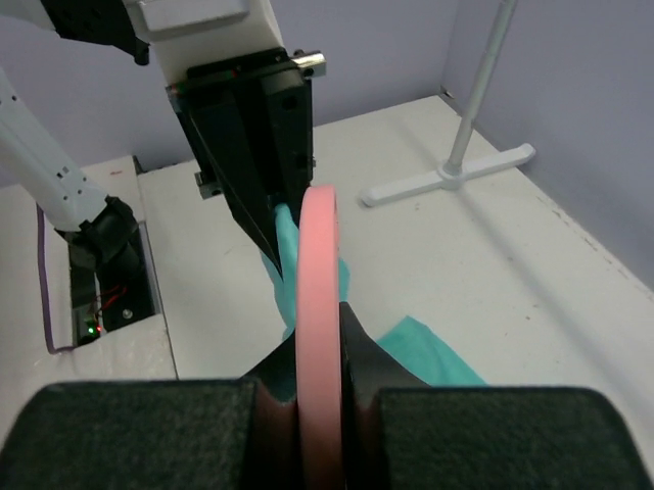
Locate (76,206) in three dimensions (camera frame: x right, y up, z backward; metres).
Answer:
(-0.311, 0.054, -0.478)

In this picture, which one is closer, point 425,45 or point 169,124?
point 169,124

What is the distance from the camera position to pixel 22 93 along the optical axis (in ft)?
2.13

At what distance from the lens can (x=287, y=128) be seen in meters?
0.20

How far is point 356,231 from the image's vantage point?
0.70 metres

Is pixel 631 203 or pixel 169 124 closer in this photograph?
pixel 631 203

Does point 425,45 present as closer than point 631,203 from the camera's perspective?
No

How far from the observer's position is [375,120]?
35.41 inches

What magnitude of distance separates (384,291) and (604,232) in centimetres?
40.8

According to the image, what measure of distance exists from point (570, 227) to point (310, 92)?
66.4 centimetres

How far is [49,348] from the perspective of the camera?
55.1cm

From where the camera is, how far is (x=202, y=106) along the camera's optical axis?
18.4 cm

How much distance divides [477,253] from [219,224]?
1.469 feet

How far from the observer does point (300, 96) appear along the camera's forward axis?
19.5cm

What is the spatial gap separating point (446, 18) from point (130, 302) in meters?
0.85

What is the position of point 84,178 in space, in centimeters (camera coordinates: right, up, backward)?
(-30.4, 8.9, -48.3)

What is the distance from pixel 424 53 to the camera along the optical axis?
91.9 cm

